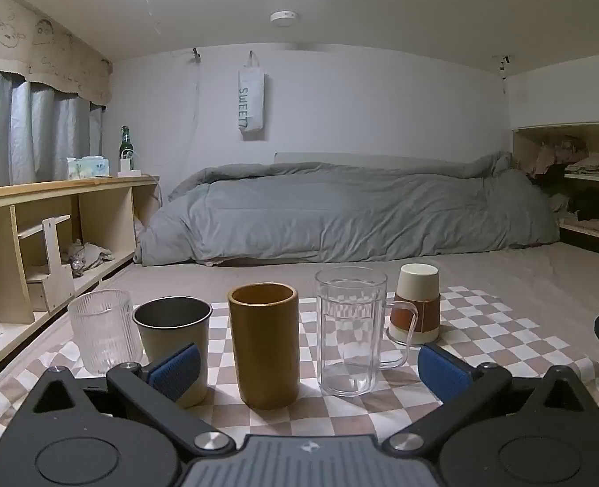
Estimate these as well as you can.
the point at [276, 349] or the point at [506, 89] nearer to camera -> The point at [276, 349]
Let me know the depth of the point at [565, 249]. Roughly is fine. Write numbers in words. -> One hundred eighteen centimetres
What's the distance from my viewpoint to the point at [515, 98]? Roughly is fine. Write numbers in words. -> One hundred fifty-one centimetres
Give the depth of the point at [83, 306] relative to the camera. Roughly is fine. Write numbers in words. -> Thirty centimetres
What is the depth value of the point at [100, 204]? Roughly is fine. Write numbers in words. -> One hundred fourteen centimetres
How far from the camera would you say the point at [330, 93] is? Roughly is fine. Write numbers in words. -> One hundred fifty centimetres
